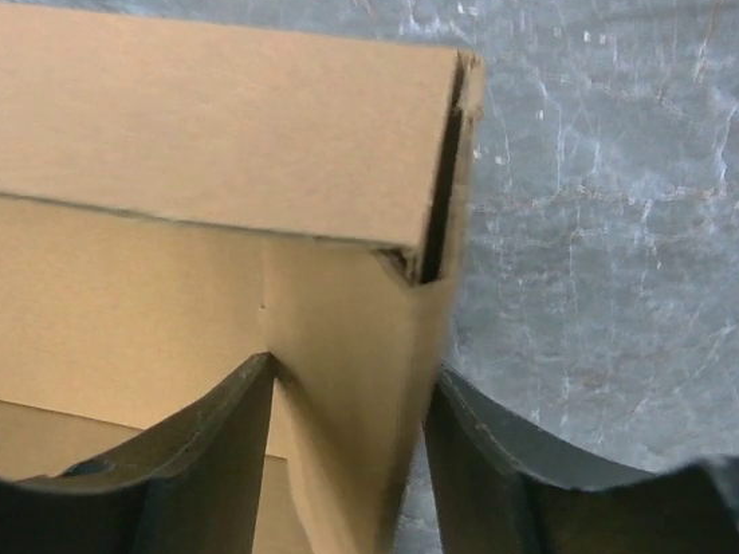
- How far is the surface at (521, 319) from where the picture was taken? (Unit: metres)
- approx. 0.230 metres
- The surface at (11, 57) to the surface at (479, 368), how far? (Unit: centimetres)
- approx. 19.1 centimetres
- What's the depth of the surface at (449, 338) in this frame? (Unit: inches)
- approx. 9.0 inches
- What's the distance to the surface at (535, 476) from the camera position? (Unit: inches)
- approx. 2.6 inches
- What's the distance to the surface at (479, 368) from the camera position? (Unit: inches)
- approx. 8.9 inches
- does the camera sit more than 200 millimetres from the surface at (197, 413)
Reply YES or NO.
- NO
